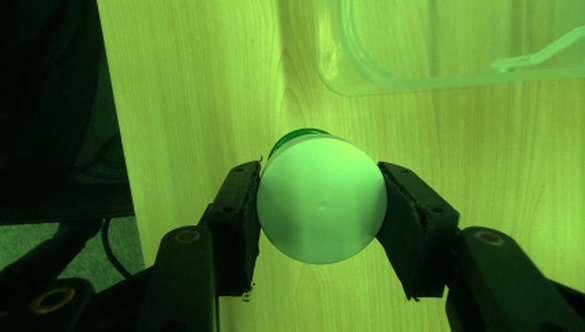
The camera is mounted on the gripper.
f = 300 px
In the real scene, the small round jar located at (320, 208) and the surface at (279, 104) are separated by 0.168 metres, point to point.
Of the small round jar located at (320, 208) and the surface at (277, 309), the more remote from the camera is the surface at (277, 309).
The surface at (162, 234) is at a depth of 0.246 metres.
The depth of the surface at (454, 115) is 0.255 metres.
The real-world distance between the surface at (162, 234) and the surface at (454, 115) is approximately 0.265 metres.
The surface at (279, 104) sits 0.240 metres from the camera.
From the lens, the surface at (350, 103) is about 0.245 metres away.
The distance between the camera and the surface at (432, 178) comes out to 0.260 metres.
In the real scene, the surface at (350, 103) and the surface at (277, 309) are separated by 0.188 metres, point to point.
